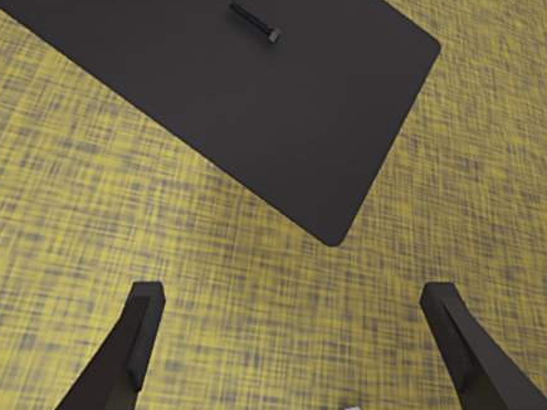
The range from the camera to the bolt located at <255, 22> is eleven inches.
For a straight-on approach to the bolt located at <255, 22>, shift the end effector one inch to the left and two inches up.
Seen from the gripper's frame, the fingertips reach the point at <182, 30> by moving three inches to the left, two inches up and seven inches forward.
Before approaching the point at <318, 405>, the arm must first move one inch to the right and four inches down.
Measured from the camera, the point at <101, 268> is seven inches away.
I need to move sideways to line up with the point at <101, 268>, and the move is three inches to the left.
